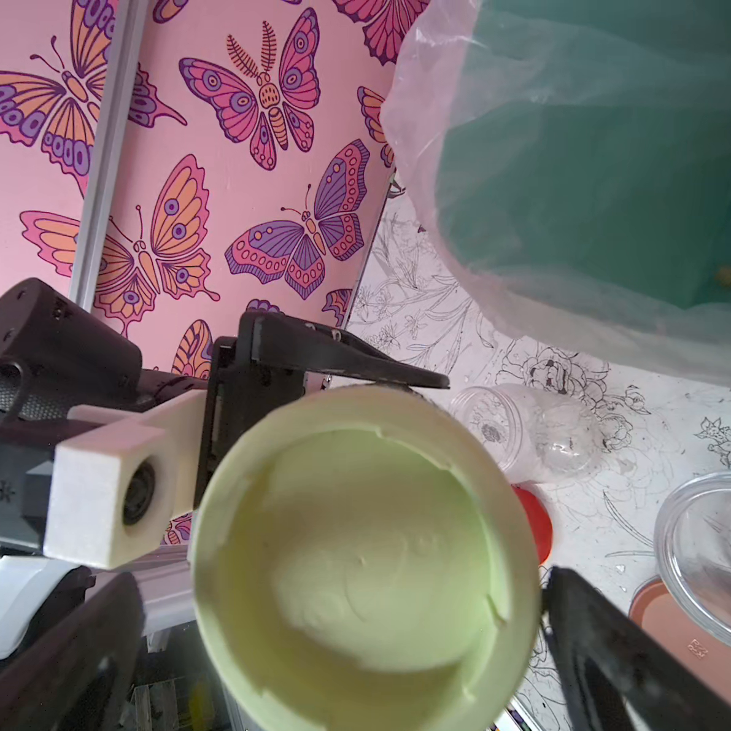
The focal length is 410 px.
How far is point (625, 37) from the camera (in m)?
0.196
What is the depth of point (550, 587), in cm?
9.4
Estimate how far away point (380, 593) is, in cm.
9.8
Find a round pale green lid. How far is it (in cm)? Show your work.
Position in the image: (366, 579)
Opposite edges: (191, 561), (536, 561)
Size in the image = 536 - 191 = 345 px
Actual size ~ 7.6 cm
Distance = focal length * actual size / size in the image = 410 * 7.6 / 345 = 9.0 cm
